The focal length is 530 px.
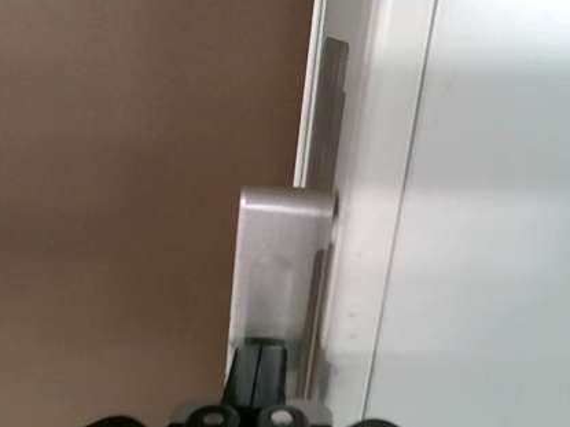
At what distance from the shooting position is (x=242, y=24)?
30.8 cm

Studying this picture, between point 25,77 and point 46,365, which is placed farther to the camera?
point 46,365

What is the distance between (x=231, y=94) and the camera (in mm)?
322

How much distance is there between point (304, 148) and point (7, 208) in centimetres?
19.5

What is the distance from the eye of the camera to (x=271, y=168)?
0.340m

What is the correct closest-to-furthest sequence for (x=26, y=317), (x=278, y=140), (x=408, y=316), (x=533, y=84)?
(x=533, y=84)
(x=408, y=316)
(x=278, y=140)
(x=26, y=317)

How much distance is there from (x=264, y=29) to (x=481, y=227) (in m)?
0.220

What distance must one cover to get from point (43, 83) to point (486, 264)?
11.02 inches

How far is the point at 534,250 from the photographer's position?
0.134 metres

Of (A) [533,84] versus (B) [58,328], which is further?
(B) [58,328]

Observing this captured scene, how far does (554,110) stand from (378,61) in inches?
1.73

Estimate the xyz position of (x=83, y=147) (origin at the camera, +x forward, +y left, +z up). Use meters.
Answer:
(0.329, 0.124, 0.041)

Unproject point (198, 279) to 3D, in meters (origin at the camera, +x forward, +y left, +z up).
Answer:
(0.365, 0.058, -0.044)

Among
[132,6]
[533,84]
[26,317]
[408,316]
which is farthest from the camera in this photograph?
[26,317]

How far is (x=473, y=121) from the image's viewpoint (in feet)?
0.399

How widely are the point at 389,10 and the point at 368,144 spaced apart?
0.100 feet

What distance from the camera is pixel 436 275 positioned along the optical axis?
13.5 cm

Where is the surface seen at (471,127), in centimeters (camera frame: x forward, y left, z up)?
(12.2, -4.4, 2.0)

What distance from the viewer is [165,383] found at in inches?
15.46

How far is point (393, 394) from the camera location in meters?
0.148

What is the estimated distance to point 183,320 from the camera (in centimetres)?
37.5
